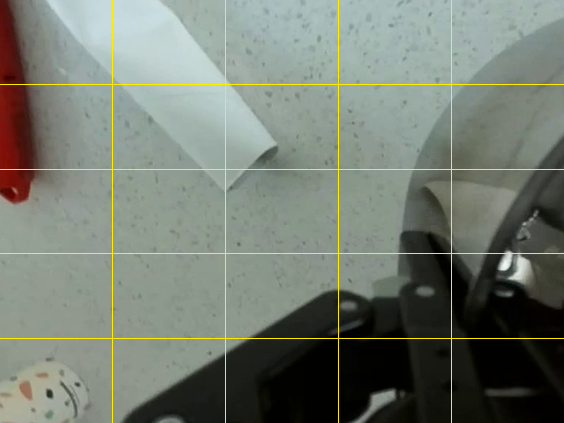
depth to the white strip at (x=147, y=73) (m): 0.312
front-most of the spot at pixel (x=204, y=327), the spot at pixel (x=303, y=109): spot at pixel (x=303, y=109)
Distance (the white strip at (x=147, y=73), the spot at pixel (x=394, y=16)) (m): 0.141
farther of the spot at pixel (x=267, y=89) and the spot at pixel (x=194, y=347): spot at pixel (x=194, y=347)
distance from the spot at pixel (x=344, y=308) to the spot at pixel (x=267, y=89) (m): 0.236
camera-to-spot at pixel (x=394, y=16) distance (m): 0.292
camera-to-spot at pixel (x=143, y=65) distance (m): 0.312
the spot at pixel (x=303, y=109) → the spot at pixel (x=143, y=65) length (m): 0.094
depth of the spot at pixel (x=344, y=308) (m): 0.117
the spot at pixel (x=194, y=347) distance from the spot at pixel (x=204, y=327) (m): 0.021
